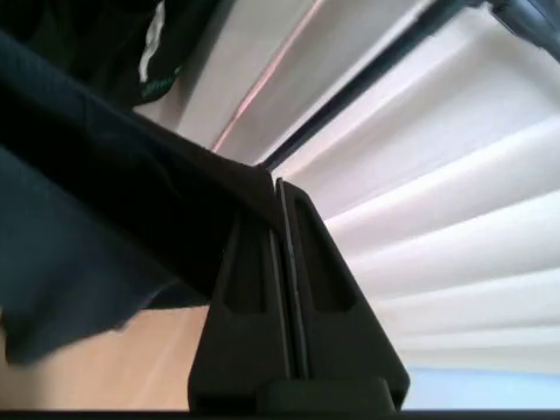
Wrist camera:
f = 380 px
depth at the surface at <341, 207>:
881 millimetres
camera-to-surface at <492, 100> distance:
583 millimetres
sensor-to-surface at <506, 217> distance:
741 millimetres
